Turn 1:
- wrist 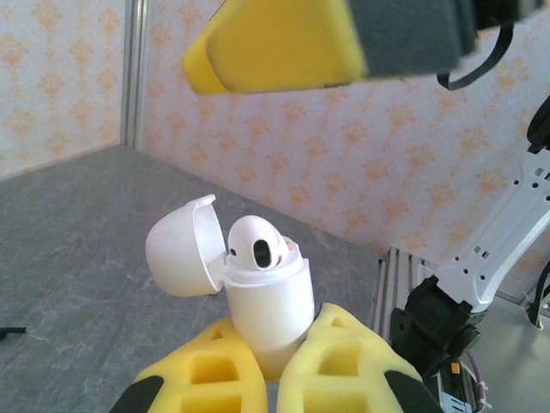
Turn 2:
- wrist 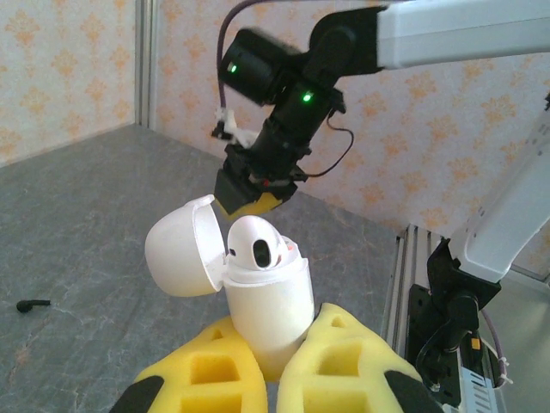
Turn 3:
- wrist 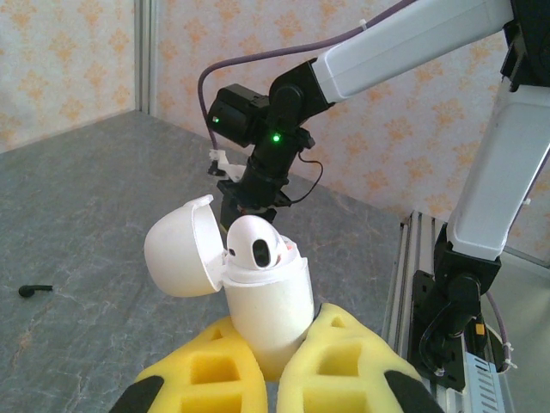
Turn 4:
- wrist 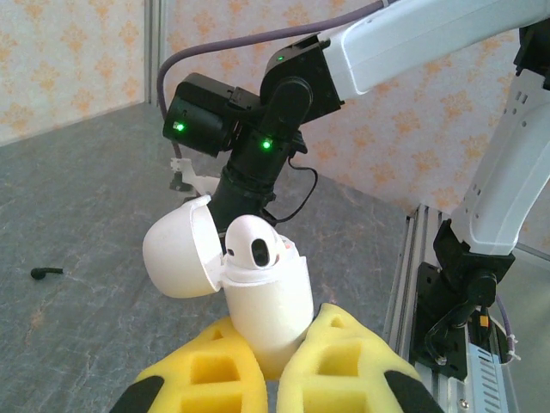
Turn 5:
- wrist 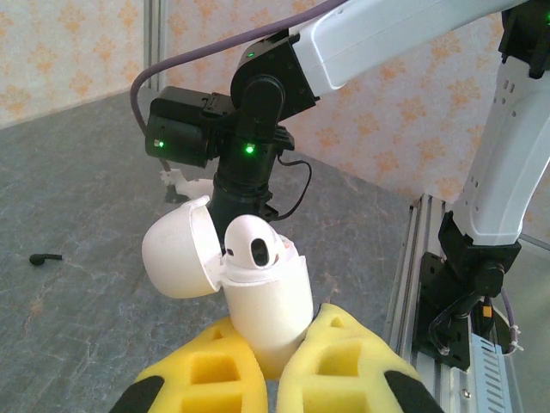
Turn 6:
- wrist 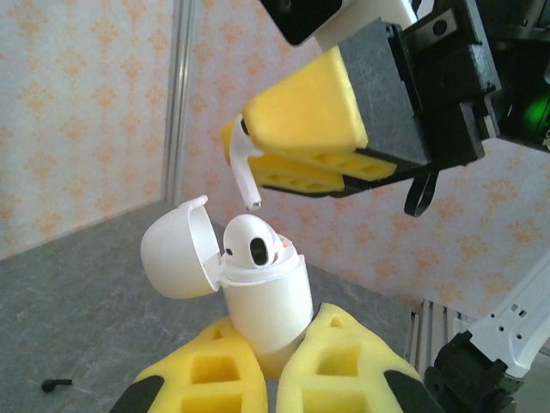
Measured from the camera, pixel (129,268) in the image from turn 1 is 0.52m away.
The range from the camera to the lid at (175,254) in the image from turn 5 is 0.07m.
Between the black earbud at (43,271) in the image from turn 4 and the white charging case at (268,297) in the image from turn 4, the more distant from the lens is the black earbud.
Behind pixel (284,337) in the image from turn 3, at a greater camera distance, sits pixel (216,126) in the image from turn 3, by 0.37m.
